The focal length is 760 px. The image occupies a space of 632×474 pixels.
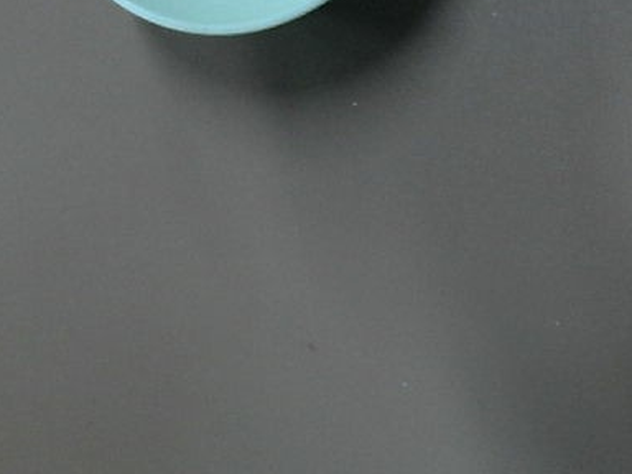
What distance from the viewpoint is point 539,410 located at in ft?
0.94

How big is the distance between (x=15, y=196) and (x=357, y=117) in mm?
165

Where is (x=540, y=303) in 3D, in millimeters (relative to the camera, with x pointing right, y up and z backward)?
(83, -25, -277)

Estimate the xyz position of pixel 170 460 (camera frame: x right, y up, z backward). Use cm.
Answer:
(-6.6, -10.2, -35.3)

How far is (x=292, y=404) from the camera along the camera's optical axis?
32.4cm

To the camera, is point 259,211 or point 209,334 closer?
point 259,211

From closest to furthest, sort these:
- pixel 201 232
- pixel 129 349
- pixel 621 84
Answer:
pixel 621 84 < pixel 201 232 < pixel 129 349

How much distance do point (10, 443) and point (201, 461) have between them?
106mm

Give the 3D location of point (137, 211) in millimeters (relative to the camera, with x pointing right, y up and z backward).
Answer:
(-76, 11, -329)

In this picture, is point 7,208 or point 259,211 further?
point 7,208

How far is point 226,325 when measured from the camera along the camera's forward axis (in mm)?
326

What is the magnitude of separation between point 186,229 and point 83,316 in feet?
0.23

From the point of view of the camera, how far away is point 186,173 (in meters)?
0.32

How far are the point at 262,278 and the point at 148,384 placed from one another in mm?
79

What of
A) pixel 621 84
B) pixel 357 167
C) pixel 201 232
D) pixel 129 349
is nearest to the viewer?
pixel 621 84

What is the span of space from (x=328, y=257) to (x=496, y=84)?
9.3 centimetres

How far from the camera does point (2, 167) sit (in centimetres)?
34.8

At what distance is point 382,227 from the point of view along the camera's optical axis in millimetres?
292

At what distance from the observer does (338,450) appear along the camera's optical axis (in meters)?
0.32

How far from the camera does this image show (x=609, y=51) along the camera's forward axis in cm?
24.9

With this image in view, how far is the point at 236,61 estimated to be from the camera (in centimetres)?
29.7

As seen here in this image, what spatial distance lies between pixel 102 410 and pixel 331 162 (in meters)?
0.17

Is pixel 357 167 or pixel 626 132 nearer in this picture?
pixel 626 132
